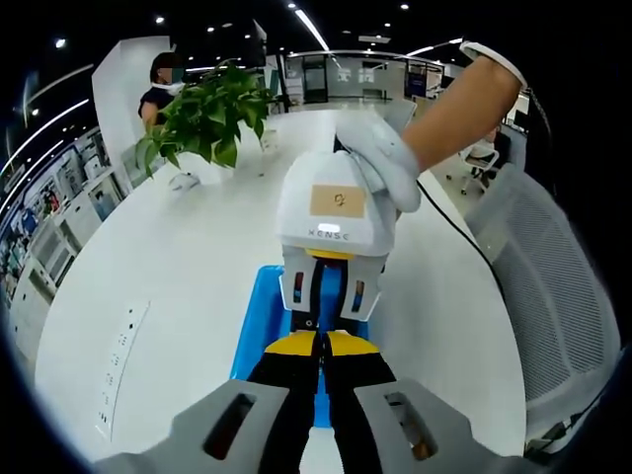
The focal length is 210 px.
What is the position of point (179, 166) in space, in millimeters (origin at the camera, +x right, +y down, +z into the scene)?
(-420, -214, 494)

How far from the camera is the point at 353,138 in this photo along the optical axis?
9.7cm

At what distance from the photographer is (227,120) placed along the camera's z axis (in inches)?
15.63

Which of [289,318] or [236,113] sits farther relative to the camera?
[236,113]

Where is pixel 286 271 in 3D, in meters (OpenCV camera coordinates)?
(-0.027, 0.027, 0.170)

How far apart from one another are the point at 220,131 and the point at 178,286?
1.161 feet

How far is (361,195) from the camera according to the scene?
0.318 feet

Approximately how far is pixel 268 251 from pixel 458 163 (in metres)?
3.051

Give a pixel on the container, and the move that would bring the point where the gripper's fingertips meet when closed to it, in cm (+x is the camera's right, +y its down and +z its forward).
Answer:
(255, 321), offset (-7.1, 3.0, 8.5)

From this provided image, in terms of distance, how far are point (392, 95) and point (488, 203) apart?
232.99 inches

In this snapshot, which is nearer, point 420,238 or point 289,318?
point 289,318

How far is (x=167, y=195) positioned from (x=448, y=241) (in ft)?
2.557

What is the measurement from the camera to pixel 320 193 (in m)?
0.099

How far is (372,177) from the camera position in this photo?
0.326ft

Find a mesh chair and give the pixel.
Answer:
(553, 276)

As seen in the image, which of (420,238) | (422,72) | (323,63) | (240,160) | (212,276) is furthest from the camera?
(323,63)

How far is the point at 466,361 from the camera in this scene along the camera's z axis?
0.169 metres

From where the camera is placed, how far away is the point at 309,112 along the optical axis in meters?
1.374

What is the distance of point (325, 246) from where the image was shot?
0.330 feet
